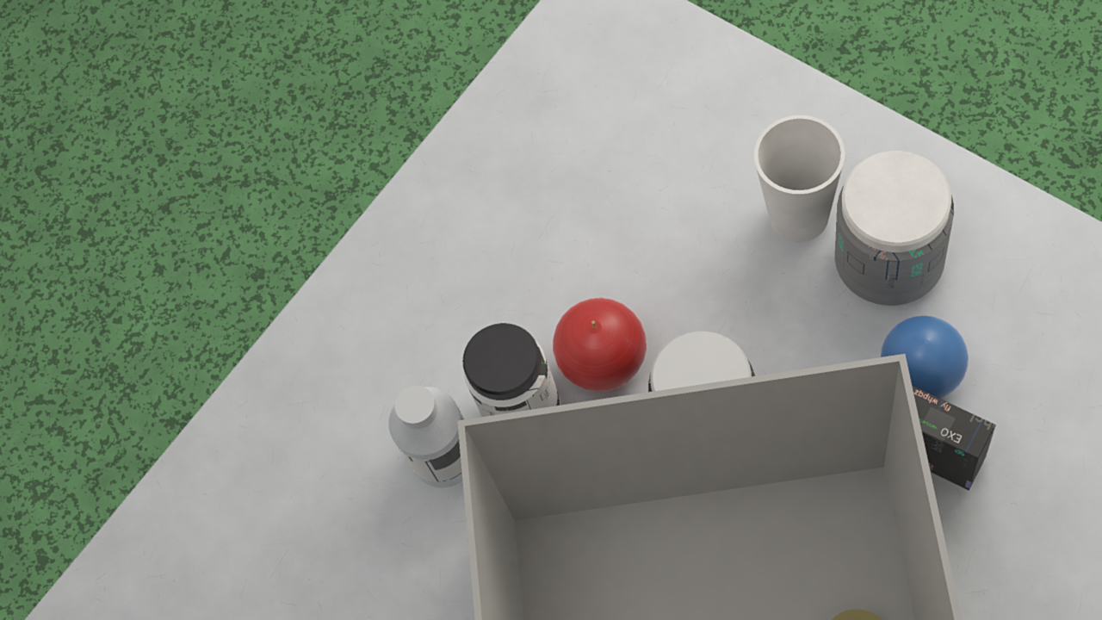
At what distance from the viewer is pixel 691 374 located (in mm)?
1217

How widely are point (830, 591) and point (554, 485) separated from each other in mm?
223

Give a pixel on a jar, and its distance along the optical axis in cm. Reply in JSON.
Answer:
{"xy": [508, 371], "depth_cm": 124.2}

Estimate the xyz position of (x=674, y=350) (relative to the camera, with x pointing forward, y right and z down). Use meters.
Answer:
(1.226, 0.091, 0.030)

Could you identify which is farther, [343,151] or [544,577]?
[343,151]

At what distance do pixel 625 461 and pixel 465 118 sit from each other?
40.3cm

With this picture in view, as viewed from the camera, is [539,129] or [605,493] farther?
[539,129]

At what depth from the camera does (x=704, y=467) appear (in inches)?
49.01

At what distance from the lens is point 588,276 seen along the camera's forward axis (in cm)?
139.4

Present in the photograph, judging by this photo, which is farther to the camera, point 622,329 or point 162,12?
point 162,12

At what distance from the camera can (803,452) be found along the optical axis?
1.238 m

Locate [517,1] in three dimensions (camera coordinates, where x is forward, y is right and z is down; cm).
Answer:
(224.9, -4.5, -41.7)

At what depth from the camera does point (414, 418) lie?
123.8cm

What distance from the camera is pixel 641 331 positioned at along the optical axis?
4.316ft

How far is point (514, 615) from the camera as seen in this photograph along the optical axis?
4.016 ft

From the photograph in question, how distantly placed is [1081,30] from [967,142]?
21.8 centimetres

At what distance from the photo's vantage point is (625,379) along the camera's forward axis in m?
1.314

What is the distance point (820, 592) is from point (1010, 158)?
3.160 ft
